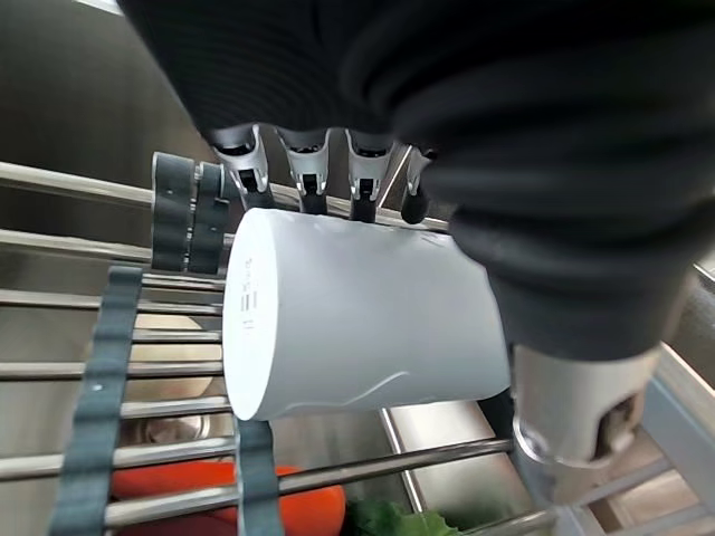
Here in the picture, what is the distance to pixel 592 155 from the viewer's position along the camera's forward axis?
0.134ft

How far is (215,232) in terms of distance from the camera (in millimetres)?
213

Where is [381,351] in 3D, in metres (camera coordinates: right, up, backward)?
(0.006, -0.021, -0.117)

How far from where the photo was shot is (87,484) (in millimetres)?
144

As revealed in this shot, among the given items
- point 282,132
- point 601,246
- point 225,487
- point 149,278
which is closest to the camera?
point 601,246

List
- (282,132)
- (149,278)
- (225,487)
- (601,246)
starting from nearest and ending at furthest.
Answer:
(601,246) → (282,132) → (225,487) → (149,278)

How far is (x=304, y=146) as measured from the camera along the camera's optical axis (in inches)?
5.02

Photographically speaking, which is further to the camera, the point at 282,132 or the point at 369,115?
the point at 282,132

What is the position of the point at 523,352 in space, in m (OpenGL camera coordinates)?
(0.030, -0.012, -0.066)

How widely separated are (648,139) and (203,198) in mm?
201

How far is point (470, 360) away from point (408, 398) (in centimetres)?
2.8

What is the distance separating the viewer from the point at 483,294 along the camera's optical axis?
13.0cm

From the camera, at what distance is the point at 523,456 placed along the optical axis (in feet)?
0.28

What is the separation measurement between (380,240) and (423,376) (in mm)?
52

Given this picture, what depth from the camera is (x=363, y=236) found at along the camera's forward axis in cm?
12.7

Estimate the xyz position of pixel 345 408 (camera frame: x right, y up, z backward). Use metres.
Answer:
(-0.007, -0.043, -0.125)

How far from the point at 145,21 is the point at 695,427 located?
0.21 meters

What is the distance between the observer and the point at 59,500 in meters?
0.14

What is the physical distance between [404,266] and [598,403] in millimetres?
73

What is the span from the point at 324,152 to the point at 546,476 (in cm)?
13.0

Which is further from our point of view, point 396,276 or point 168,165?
point 168,165

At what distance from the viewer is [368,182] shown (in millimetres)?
155
